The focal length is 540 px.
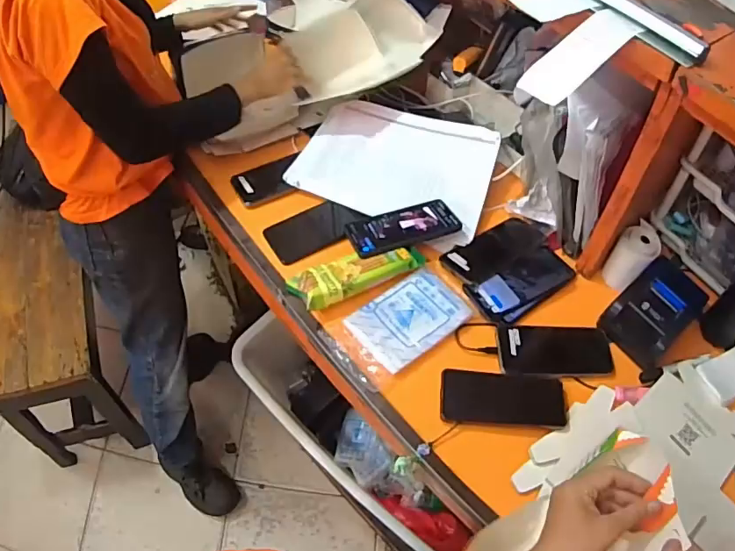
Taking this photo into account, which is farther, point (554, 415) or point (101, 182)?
point (101, 182)

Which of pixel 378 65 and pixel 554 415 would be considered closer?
pixel 554 415

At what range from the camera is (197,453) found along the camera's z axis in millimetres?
1272

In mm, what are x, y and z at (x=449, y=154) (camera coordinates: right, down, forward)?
(134, -199, 866)

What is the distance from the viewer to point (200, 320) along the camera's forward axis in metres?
1.628

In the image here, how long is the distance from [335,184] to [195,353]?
894mm

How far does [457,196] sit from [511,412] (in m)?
0.351

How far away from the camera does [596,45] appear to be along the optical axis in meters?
0.510

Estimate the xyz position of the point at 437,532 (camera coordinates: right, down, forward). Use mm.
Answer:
(128, 526, 1009)

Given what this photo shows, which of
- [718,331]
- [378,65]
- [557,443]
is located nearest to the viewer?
[557,443]

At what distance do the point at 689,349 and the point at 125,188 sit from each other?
0.910 m

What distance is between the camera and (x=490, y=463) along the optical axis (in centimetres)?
60.2

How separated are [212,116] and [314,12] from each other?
554 millimetres

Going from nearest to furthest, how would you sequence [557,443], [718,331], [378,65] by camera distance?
[557,443] < [718,331] < [378,65]

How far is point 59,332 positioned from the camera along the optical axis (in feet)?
3.586

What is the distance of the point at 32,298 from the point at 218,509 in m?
0.696

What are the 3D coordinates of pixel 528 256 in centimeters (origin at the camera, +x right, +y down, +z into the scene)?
(24.7, -2.8, 80.9)

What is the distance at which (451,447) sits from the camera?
61.3 centimetres

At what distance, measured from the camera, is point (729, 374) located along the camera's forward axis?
2.216 feet

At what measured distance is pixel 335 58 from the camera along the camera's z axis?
37.20 inches

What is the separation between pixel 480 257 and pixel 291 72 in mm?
448

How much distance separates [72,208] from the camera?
804 millimetres
